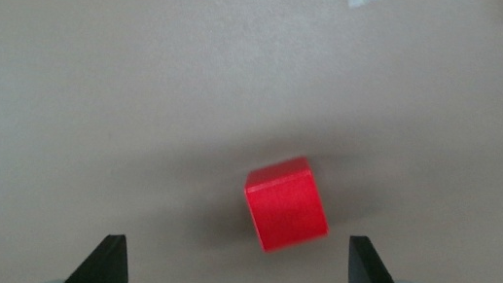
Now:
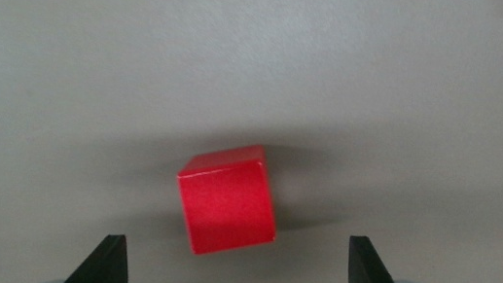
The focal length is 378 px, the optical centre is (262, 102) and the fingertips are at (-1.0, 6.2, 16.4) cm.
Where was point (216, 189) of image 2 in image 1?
[276, 198]
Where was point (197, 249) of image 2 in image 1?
[266, 247]
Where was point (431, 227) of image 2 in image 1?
[457, 210]
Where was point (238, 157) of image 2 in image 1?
[291, 170]
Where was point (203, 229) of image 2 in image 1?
[270, 231]
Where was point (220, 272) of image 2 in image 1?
[284, 267]
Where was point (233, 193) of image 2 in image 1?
[291, 200]
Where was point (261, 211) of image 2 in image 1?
[314, 212]
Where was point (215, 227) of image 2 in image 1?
[279, 228]
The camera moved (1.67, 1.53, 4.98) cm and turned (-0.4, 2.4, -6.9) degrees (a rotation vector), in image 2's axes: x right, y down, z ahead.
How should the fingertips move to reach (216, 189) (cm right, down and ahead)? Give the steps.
Same point in image 1: (276, 198)
Lens distortion: small
Without the rotation = (276, 198) rotated by (0.4, -2.4, 6.9) degrees = (249, 195)
Disparity in x = 249 − 216 = 33 px
Pixels from centre = 249 − 262 = -13 px
Depth = (focal length × move right − pixels from centre × move ahead) ÷ disparity = (378 × 1.67 − (-13) × 4.98) ÷ 33 = (631.26 − (-64.74)) ÷ 33 = 696 ÷ 33 = 21.1 cm
Right of the camera = (x − centre x) × depth ÷ focal length = (216 − 262) × 21.1 ÷ 378 = -2.6 cm
Down from the camera = (y − centre y) × depth ÷ focal length = (189 − 102) × 21.1 ÷ 378 = 4.9 cm
From the fingertips = (right, down, depth) − fingertips = (-2.6, 4.9, 21.1) − (-1.0, 6.2, 16.4) = (-1.6, -1.3, 4.7) cm
Would closing now pinch that exact spot? no
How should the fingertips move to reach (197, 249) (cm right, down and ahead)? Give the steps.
Same point in image 1: (266, 247)
Lens distortion: small
Without the rotation = (266, 247) rotated by (0.4, -2.4, 6.9) degrees = (233, 243)
Disparity in x = 233 − 197 = 36 px
Pixels from centre = 233 − 262 = -29 px
Depth = (focal length × move right − pixels from centre × move ahead) ÷ disparity = (378 × 1.67 − (-29) × 4.98) ÷ 36 = (631.26 − (-144.42)) ÷ 36 = 775.68 ÷ 36 = 21.5 cm
Right of the camera = (x − centre x) × depth ÷ focal length = (197 − 262) × 21.5 ÷ 378 = -3.7 cm
Down from the camera = (y − centre y) × depth ÷ focal length = (249 − 102) × 21.5 ÷ 378 = 8.4 cm
From the fingertips = (right, down, depth) − fingertips = (-3.7, 8.4, 21.5) − (-1.0, 6.2, 16.4) = (-2.7, 2.2, 5.1) cm
Would closing now pinch that exact spot? no
